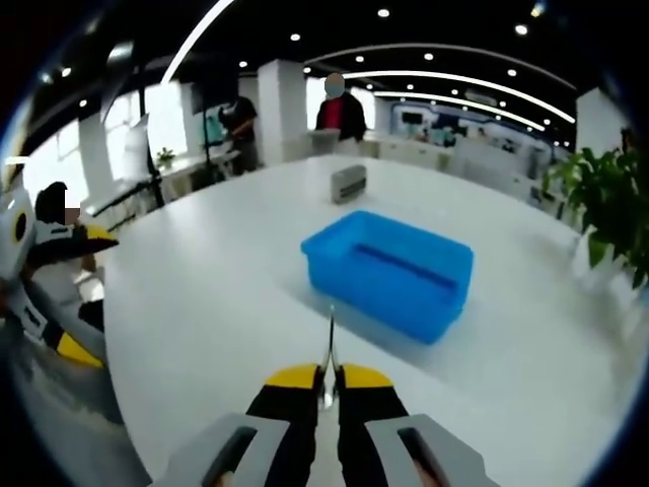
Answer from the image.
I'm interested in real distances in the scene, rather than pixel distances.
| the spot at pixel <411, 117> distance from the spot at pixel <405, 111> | 26.0 cm. |
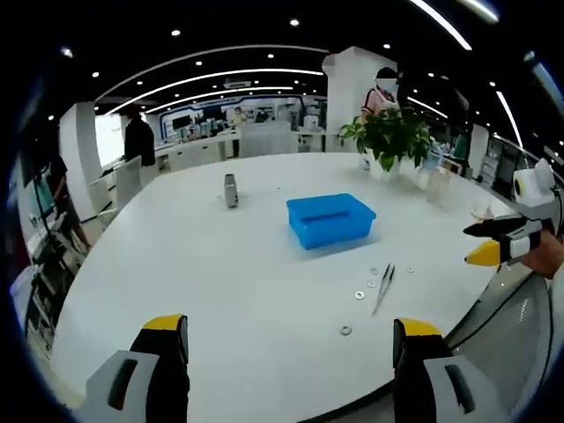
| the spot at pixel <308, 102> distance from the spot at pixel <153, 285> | 543.6 cm. |
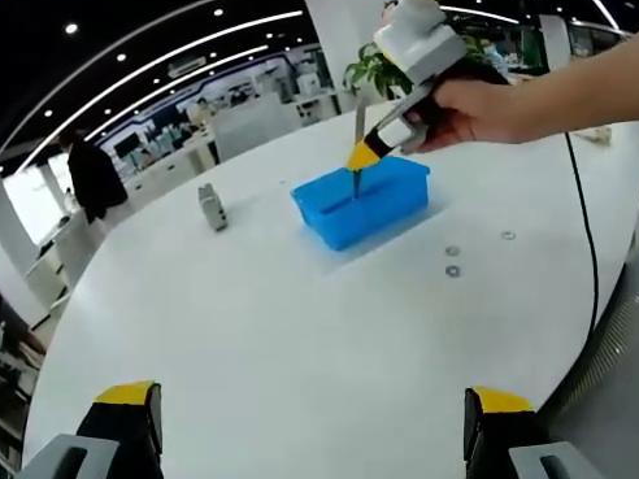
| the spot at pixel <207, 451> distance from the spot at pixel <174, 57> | 559.2 cm. |
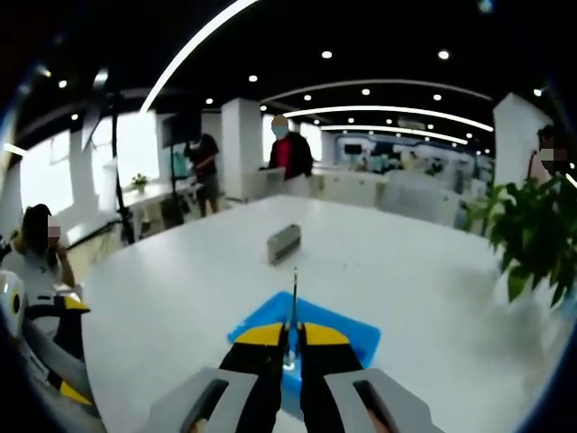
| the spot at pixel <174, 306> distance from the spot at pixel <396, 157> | 550.2 cm. |
